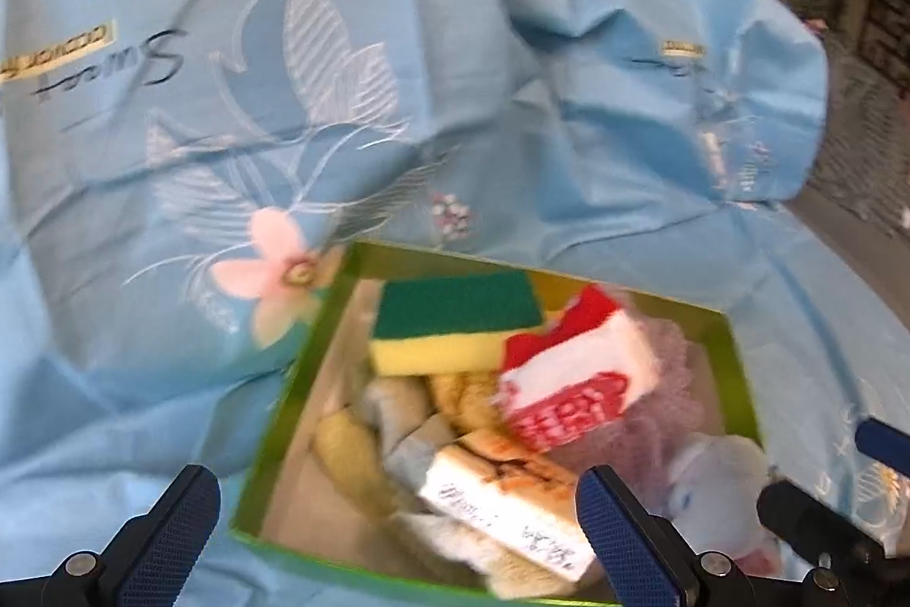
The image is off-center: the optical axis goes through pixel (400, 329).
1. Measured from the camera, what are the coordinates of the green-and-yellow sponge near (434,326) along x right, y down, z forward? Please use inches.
(0.7, -0.2, 9.0)
